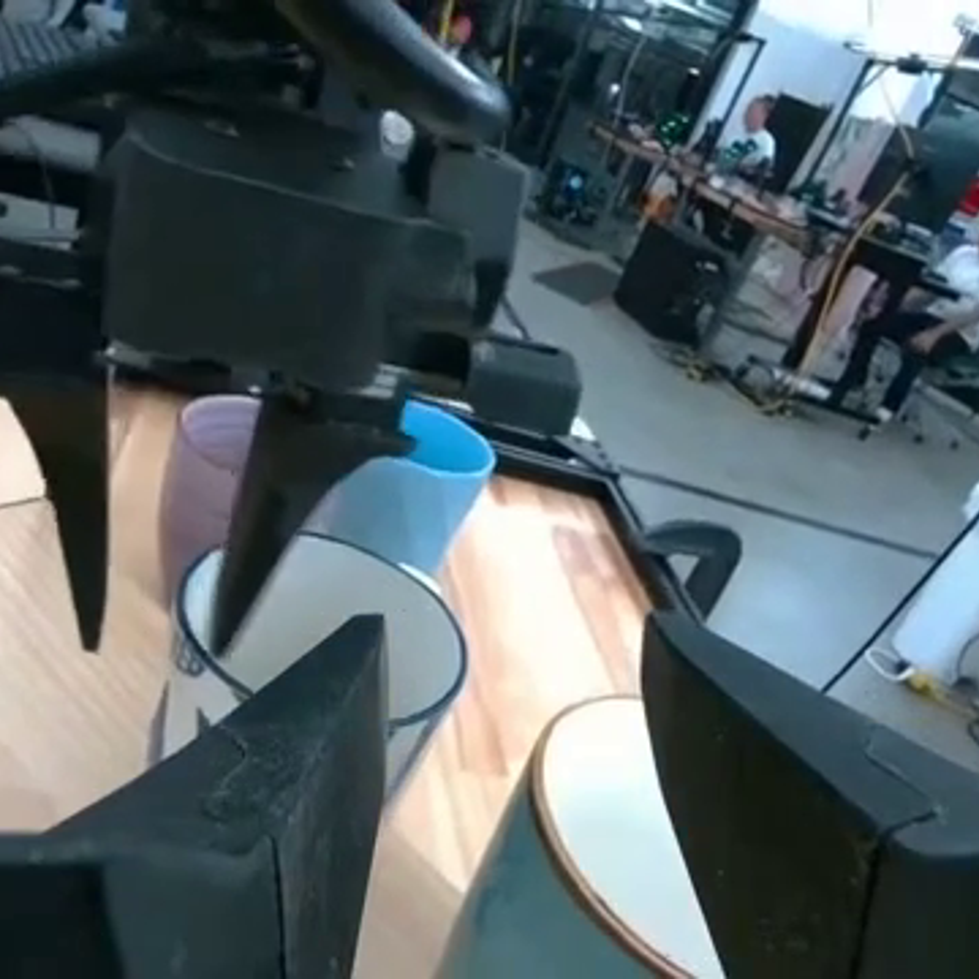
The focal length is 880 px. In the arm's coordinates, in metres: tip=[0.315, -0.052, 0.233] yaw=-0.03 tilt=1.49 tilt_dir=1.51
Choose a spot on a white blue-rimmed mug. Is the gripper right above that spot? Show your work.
White blue-rimmed mug: pixel (335, 583)
Going straight down, the gripper lands: below the image
Offset right in the image ≈ -0.013 m
Offset up in the image ≈ 0.152 m
Image right, in the arm's axes = (cos(yaw), sin(yaw)) = (cos(-0.03), sin(-0.03)) = (1.000, -0.030)
Image up, in the arm's axes = (-sin(yaw), cos(yaw)) = (0.030, 1.000)
Move = offset right × image right + offset up × image up = -0.013 × (1.000, -0.030) + 0.152 × (0.030, 1.000) = (-0.008, 0.152) m
New position = tip + move = (0.315, -0.052) + (-0.008, 0.152) = (0.307, 0.100) m
Length of the move = √((-0.008)² + 0.152²) = 0.152 m
Lined up (within 0.02 m)? 0.152 ≥ 0.02, so no
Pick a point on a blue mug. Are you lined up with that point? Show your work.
Blue mug: pixel (398, 507)
Going straight down, the gripper lands: below the image
Offset right in the image ≈ 0.022 m
Offset up in the image ≈ 0.364 m
Image right, in the arm's axes = (cos(yaw), sin(yaw)) = (cos(-0.03), sin(-0.03)) = (1.000, -0.030)
Image up, in the arm's axes = (-sin(yaw), cos(yaw)) = (0.030, 1.000)
Move = offset right × image right + offset up × image up = 0.022 × (1.000, -0.030) + 0.364 × (0.030, 1.000) = (0.033, 0.363) m
New position = tip + move = (0.315, -0.052) + (0.033, 0.363) = (0.348, 0.311) m
Length of the move = √(0.033² + 0.363²) = 0.364 m
Lined up (within 0.02 m)? 0.364 ≥ 0.02, so no
